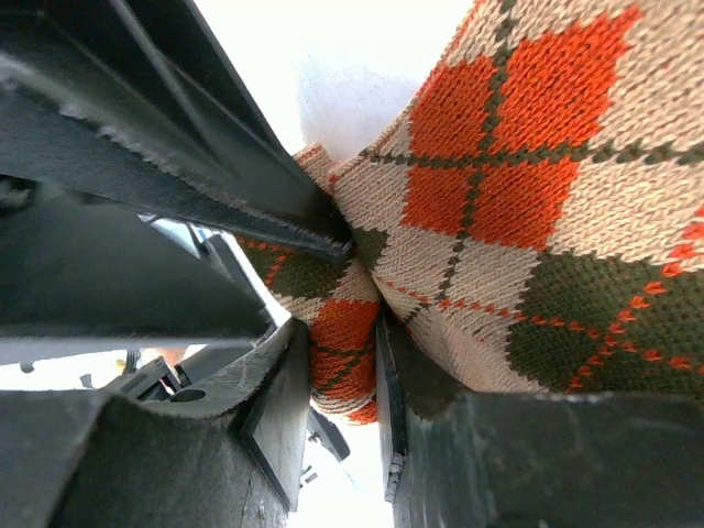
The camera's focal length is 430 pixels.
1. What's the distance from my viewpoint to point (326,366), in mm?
129 millimeters
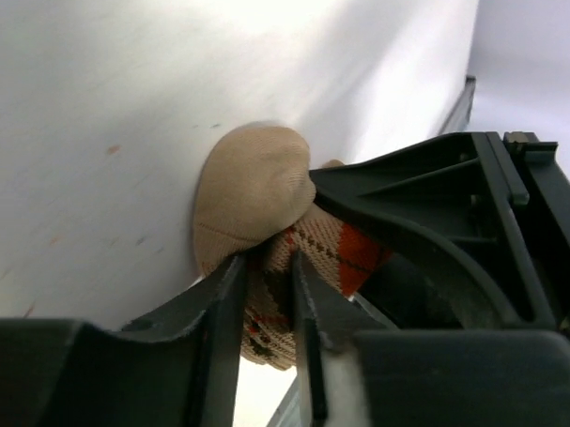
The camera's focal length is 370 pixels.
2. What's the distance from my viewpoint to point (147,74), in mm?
102 millimeters
